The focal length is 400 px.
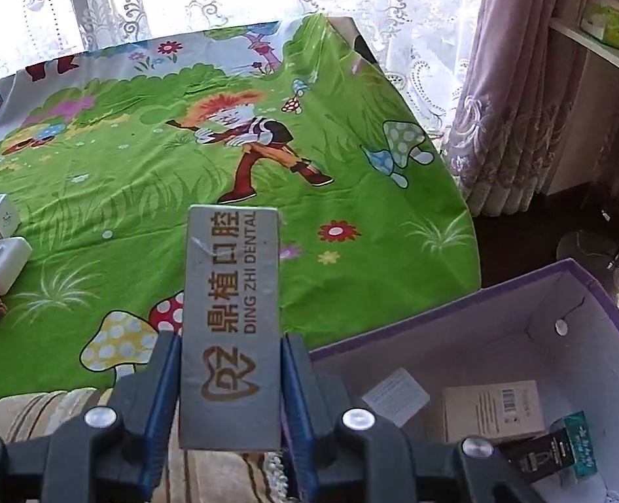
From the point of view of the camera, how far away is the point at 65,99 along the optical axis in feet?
1.84

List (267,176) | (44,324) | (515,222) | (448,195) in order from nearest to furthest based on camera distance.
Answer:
(44,324) < (448,195) < (267,176) < (515,222)

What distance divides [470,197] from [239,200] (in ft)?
2.92

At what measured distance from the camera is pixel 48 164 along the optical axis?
1.436ft

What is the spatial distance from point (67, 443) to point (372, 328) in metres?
0.25

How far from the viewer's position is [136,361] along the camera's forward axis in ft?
0.86

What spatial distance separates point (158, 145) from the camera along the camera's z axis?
0.46 meters

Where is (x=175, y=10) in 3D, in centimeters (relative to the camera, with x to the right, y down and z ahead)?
(-23.5, -46.0, 63.3)

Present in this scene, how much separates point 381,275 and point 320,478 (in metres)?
0.26

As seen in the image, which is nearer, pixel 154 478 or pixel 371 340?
pixel 154 478

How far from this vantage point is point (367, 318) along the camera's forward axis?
0.963 ft

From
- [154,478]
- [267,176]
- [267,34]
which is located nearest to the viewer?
[154,478]

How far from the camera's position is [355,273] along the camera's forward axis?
32.2 centimetres

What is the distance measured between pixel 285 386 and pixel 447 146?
1.11 metres

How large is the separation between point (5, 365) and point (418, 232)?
1.201ft

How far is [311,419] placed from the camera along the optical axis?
8.0 cm

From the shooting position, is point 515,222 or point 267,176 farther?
point 515,222

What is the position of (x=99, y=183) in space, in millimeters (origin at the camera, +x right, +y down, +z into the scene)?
(-233, -77, 404)

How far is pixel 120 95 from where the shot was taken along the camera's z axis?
1.822 ft

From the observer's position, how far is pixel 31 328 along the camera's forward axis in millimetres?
271

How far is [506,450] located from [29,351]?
15.74 inches

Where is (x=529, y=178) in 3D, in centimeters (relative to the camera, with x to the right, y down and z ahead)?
(66.7, -20.5, 106.1)

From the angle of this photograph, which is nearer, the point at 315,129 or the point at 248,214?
the point at 248,214
